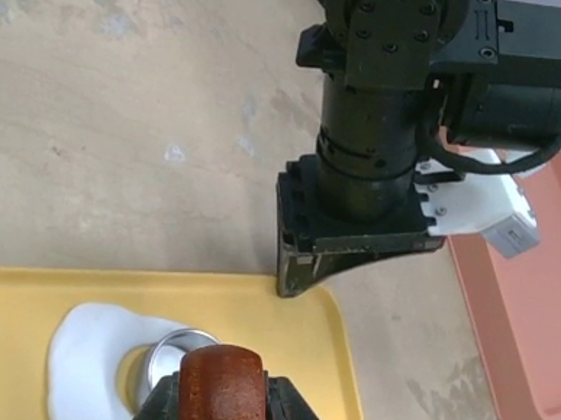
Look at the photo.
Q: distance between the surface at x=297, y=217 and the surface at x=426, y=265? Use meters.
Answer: Approx. 0.239 m.
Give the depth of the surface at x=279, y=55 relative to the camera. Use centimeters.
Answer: Approx. 57.9 cm.
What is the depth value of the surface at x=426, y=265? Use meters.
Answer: Approx. 0.591 m.
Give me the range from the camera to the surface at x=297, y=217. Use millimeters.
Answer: Approx. 393 mm.
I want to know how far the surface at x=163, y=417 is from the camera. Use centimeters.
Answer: Approx. 9.9 cm.
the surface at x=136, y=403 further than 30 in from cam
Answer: No.
